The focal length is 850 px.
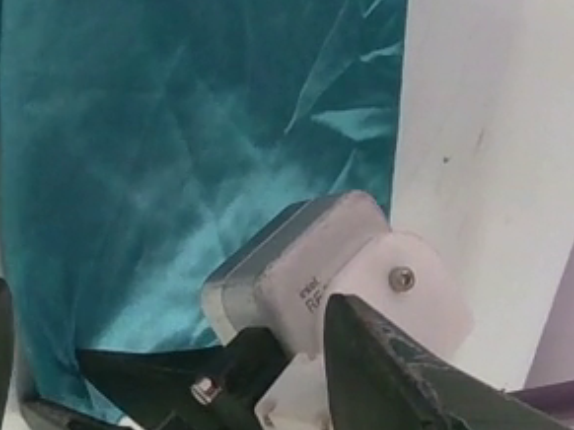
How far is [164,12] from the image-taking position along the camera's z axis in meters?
0.30

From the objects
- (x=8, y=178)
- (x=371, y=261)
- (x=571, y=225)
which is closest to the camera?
(x=371, y=261)

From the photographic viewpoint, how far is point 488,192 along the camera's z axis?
631 millimetres

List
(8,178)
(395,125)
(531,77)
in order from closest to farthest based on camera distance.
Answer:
(8,178)
(395,125)
(531,77)

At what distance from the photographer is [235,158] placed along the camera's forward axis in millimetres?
359

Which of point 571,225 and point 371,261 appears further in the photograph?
point 571,225

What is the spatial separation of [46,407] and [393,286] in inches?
6.49

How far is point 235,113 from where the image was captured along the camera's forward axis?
1.145 feet

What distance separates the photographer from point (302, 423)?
0.18m

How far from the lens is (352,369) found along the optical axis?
12.6 centimetres

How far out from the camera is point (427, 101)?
0.50 m

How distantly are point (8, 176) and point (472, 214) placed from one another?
1.369 ft

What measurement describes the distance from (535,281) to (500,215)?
0.16 meters

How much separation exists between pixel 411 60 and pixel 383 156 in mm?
55

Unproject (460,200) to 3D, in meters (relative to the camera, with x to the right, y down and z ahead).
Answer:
(0.115, -0.010, 0.595)

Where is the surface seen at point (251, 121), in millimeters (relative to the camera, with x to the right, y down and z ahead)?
(-16, -39, 359)

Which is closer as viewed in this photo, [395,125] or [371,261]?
[371,261]

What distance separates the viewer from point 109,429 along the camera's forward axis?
0.26m

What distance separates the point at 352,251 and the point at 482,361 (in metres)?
0.60

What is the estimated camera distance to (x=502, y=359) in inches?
31.60

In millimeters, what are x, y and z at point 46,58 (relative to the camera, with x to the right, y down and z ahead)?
(-77, -50, 264)

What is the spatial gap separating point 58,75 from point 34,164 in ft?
0.10
